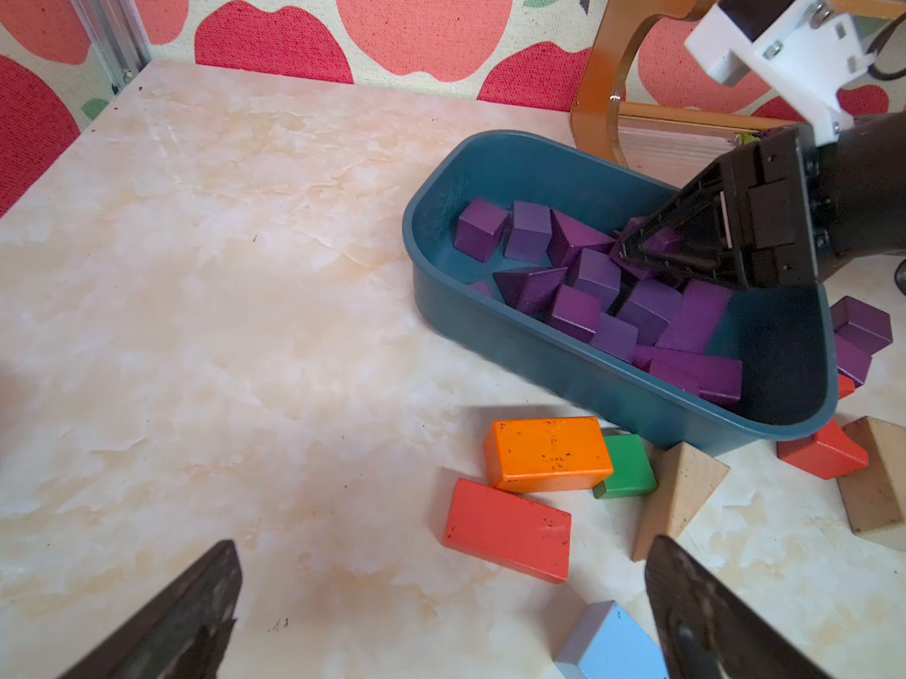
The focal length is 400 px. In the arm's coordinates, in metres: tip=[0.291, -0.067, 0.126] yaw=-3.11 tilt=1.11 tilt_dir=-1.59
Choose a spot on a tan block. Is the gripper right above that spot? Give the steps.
Tan block: at (689, 475)
Going straight down, the gripper lands at: (411, 600)
Offset right in the picture ~ 0.138 m
Offset up in the picture ~ 0.049 m
Picture right, in the arm's axes = (cos(yaw), sin(yaw)) = (cos(-3.11), sin(-3.11)) = (-1.000, -0.032)
Picture up, in the arm's axes = (-sin(yaw), cos(yaw)) = (0.032, -1.000)
Move = offset right * picture right + offset up * picture up = 0.138 * (-1.000, -0.032) + 0.049 * (0.032, -1.000) = (-0.136, -0.053) m
Target = tip + move = (0.291, -0.067) + (-0.136, -0.053) = (0.155, -0.120) m
Length of the move = sqrt((-0.136)**2 + (-0.053)**2) = 0.146 m
Lined up (within 0.02 m)? 0.146 >= 0.02, so no
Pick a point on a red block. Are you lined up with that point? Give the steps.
Red block: at (506, 529)
Going straight down, the gripper lands at: (411, 600)
Offset right in the picture ~ 0.044 m
Offset up in the picture ~ 0.027 m
Picture right, in the arm's axes = (cos(yaw), sin(yaw)) = (cos(-3.11), sin(-3.11)) = (-1.000, -0.032)
Picture up, in the arm's axes = (-sin(yaw), cos(yaw)) = (0.032, -1.000)
Move = offset right * picture right + offset up * picture up = 0.044 * (-1.000, -0.032) + 0.027 * (0.032, -1.000) = (-0.043, -0.028) m
Target = tip + move = (0.291, -0.067) + (-0.043, -0.028) = (0.248, -0.095) m
Length of the move = sqrt((-0.043)**2 + (-0.028)**2) = 0.051 m
Lined up (within 0.02 m)? 0.051 >= 0.02, so no
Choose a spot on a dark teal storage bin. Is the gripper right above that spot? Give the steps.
Dark teal storage bin: at (773, 330)
Going straight down, the gripper lands at: (411, 600)
Offset right in the picture ~ 0.222 m
Offset up in the picture ~ 0.135 m
Picture right, in the arm's axes = (cos(yaw), sin(yaw)) = (cos(-3.11), sin(-3.11)) = (-1.000, -0.032)
Picture up, in the arm's axes = (-sin(yaw), cos(yaw)) = (0.032, -1.000)
Move = offset right * picture right + offset up * picture up = 0.222 * (-1.000, -0.032) + 0.135 * (0.032, -1.000) = (-0.218, -0.142) m
Target = tip + move = (0.291, -0.067) + (-0.218, -0.142) = (0.073, -0.209) m
Length of the move = sqrt((-0.218)**2 + (-0.142)**2) = 0.260 m
Lined up (within 0.02 m)? 0.260 >= 0.02, so no
